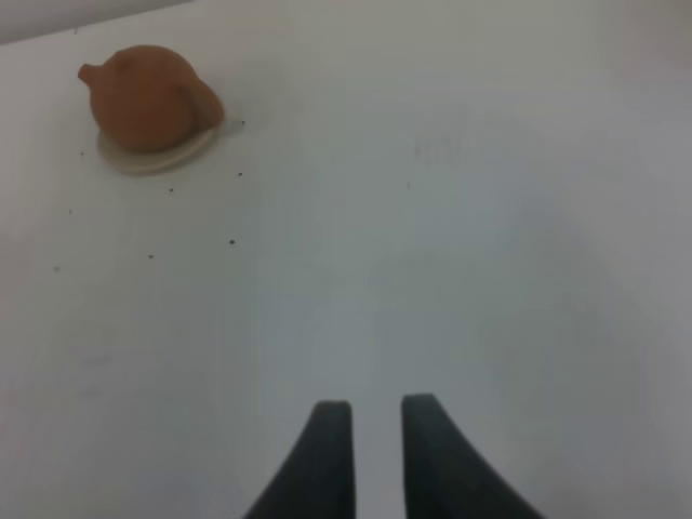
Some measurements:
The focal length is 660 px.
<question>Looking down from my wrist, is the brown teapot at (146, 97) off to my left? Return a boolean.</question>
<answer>true</answer>
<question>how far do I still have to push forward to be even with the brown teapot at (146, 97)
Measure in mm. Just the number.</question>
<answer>417</answer>
